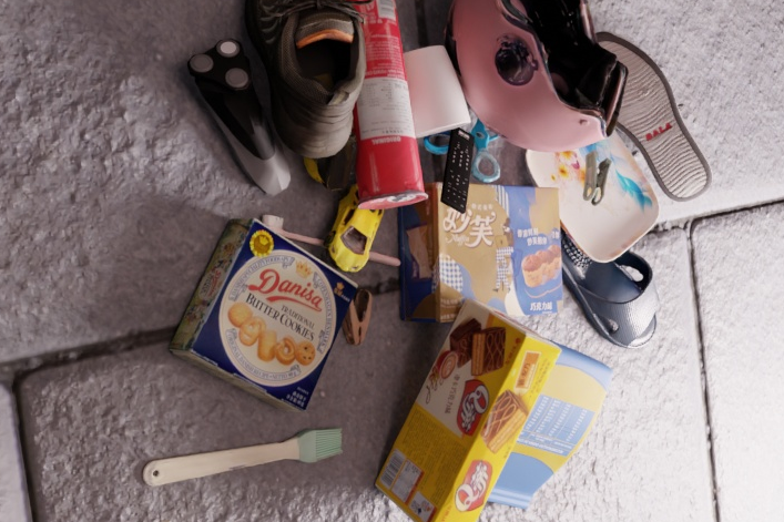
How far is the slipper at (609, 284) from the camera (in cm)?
134.8
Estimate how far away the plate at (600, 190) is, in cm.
132.6
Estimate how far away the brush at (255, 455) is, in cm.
99.0
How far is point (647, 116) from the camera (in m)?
1.36
